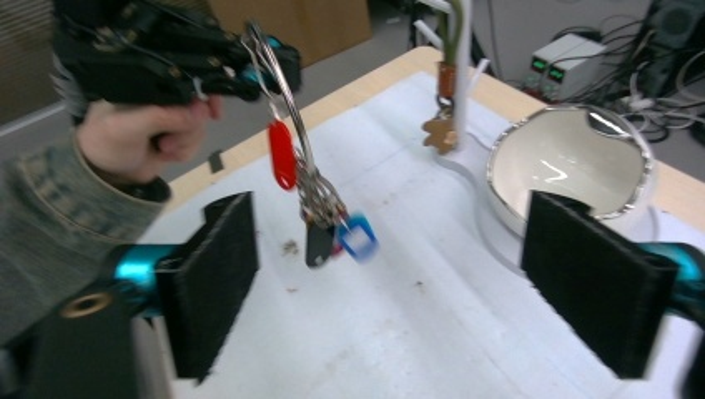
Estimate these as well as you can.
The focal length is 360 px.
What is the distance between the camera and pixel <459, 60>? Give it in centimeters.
36.1 cm.
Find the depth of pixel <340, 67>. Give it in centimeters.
187.8 cm.
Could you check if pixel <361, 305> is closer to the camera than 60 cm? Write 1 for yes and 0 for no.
1
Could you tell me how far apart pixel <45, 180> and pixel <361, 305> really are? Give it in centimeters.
27.6 cm.
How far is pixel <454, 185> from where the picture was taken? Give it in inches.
17.3 in.
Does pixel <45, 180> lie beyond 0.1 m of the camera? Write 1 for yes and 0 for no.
1
